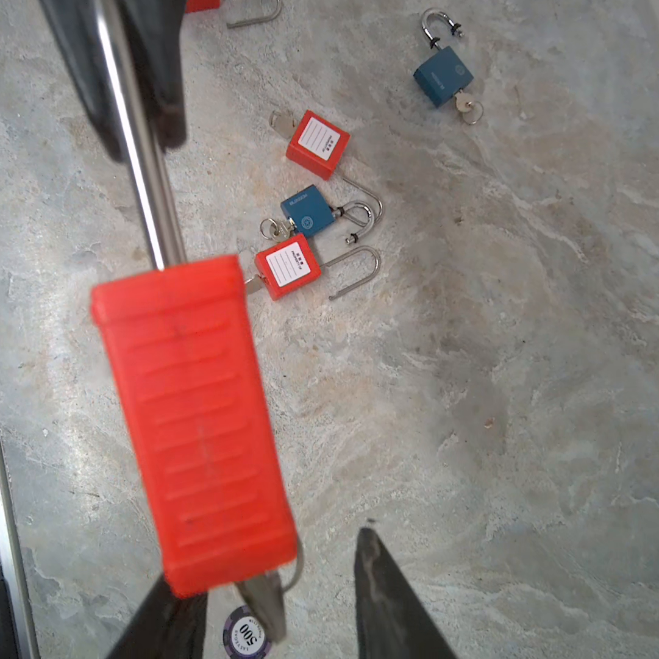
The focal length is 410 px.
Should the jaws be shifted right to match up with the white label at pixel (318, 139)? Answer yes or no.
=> Yes
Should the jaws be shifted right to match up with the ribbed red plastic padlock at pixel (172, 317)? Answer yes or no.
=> No
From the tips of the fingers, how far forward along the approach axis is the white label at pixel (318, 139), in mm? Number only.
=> 335
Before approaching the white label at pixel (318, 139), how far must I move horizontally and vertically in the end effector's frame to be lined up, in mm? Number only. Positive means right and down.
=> [47, -58]
